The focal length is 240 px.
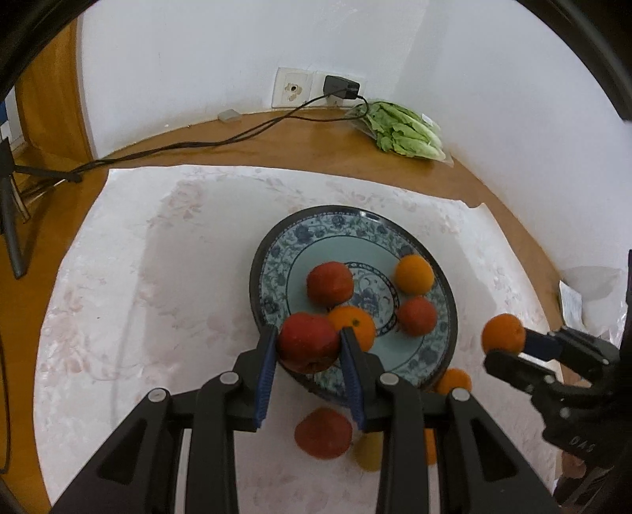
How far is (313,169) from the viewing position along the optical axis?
11.68 inches

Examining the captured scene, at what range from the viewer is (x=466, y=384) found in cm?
13.7

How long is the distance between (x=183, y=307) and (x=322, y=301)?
0.097m

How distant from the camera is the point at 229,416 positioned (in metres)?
0.066

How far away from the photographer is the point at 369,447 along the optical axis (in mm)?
111

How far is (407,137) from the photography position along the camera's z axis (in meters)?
0.388

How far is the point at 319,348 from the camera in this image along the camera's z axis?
0.343ft

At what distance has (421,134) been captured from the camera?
0.389 meters

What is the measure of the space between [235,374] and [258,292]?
0.082m

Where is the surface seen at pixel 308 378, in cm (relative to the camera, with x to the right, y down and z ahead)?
(0.1, 6.4, 13.3)

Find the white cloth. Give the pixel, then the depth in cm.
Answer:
(118, 296), 14.3 cm

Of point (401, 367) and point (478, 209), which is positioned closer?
point (401, 367)

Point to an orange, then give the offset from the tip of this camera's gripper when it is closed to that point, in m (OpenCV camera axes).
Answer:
[502,332], offset (0.123, 0.004, -0.018)

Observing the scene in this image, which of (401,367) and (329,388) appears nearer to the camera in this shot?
(329,388)

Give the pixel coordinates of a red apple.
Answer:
[309,341]

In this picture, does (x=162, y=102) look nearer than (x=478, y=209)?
Yes

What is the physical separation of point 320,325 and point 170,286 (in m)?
0.118

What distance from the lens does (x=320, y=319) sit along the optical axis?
0.373ft

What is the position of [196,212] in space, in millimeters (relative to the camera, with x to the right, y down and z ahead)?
(-102, -53, 204)

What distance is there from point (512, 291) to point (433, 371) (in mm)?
220
